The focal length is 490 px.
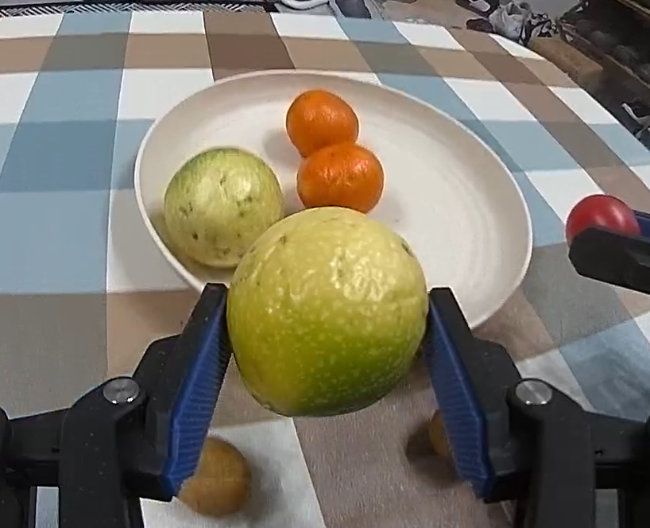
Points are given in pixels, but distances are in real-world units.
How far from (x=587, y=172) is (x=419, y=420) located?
29.8 cm

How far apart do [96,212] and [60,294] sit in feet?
0.196

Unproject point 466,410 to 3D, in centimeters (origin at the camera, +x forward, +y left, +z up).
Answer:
(8.2, -2.5, -2.7)

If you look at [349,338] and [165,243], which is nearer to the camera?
[349,338]

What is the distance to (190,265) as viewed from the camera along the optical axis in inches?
9.02

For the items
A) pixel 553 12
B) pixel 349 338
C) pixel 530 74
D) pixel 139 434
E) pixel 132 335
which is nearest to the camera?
pixel 139 434

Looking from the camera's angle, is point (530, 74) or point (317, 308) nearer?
point (317, 308)

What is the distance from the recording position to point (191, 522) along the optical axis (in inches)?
6.47

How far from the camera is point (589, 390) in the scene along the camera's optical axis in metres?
0.235

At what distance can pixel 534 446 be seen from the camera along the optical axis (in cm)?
6.7

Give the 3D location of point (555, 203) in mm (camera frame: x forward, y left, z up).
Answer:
(345, -177, 41)

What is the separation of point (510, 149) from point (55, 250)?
35.2 centimetres

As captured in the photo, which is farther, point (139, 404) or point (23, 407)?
point (23, 407)

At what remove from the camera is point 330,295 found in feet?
0.366

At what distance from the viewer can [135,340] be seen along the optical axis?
211 millimetres

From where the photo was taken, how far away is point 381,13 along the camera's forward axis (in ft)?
6.362

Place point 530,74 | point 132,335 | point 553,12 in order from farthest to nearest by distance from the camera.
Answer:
point 553,12
point 530,74
point 132,335

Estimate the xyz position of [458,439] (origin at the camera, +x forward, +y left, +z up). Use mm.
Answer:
(85, -24, -33)

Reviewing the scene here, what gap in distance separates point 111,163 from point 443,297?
240 millimetres

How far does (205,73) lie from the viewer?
0.375 meters

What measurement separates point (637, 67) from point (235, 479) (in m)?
1.935

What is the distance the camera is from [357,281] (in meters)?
0.114

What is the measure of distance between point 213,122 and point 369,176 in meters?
0.117
